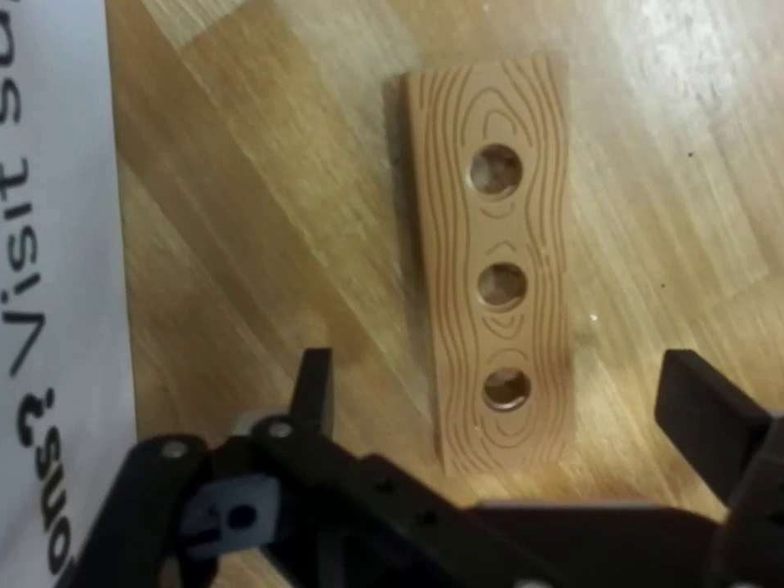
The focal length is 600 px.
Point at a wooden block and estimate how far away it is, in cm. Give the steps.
Position in the image: (498, 237)
Edges: (482, 64), (518, 470)
Size in the image = √((518 - 482)² + (470 - 64)²) = 408 px
Real size ≈ 11.0 cm
Depth = focal length · real size / size in the image = 600 · 11.0 / 408 = 16.2 cm
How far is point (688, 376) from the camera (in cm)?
14.3
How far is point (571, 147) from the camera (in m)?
0.154
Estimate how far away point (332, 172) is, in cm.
15.5
